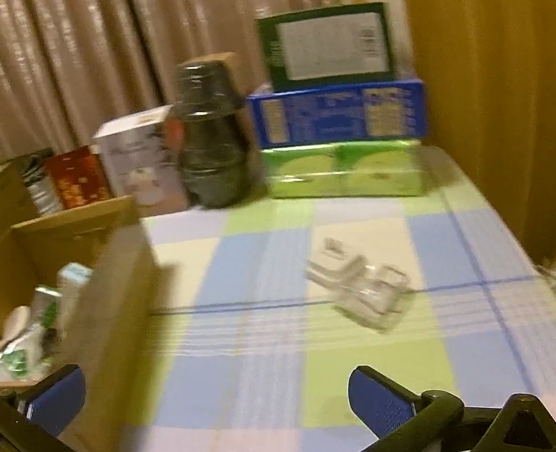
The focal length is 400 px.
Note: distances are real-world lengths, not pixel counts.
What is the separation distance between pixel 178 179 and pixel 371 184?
34.0 centimetres

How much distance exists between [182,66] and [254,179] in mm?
277

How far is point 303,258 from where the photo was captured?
554mm

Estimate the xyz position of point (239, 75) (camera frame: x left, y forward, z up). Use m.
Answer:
(0.060, 0.676, 0.266)

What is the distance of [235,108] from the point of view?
64.2cm

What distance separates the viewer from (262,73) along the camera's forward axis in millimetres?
1585

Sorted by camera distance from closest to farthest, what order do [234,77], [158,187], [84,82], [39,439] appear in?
1. [39,439]
2. [234,77]
3. [158,187]
4. [84,82]

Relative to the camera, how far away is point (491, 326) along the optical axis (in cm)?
38.7

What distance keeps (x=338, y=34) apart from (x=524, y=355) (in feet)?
1.610

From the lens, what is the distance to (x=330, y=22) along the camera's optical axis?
55.1 cm

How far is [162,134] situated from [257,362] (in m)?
0.441

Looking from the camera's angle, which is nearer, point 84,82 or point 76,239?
point 76,239

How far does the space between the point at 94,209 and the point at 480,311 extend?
510 millimetres

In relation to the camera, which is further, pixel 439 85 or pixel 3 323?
pixel 439 85

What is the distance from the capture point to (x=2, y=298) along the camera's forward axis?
463 millimetres

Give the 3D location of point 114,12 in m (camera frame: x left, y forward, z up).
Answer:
(0.637, 1.414, 0.913)

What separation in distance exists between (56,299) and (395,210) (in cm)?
52.4

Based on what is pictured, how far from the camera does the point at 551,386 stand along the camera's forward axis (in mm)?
300

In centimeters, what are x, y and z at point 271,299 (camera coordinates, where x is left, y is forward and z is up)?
(0.7, 49.3, -9.0)

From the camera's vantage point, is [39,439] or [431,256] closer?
[39,439]

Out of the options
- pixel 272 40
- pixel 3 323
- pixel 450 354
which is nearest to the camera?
pixel 450 354

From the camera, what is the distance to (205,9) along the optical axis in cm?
142.5

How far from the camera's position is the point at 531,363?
0.331 metres
